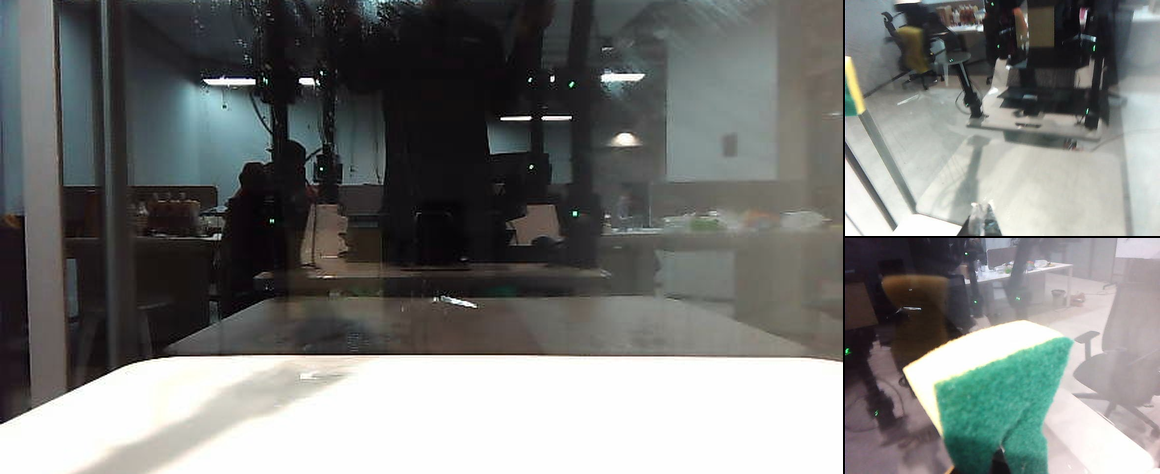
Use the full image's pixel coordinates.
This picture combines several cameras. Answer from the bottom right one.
Question: please estimate depth for pixel x=1088, y=462
A: 197 mm
B: 1316 mm
C: 698 mm
D: 371 mm
Answer: C

Question: Find the distance between pixel x=921, y=412 and the camera.
A: 540 mm
B: 936 mm
Answer: B

Question: So how far away from us is pixel x=933, y=464 in this picture?
A: 478 mm
B: 732 mm
Answer: B

Question: Estimate the real-world distance between pixel x=936, y=445 and pixel x=1088, y=462.
A: 510 mm
B: 256 mm
C: 361 mm
Answer: A

Question: How far is pixel x=1064, y=461 from me, looking through this camera?
A: 706 mm
B: 1522 mm
Answer: A

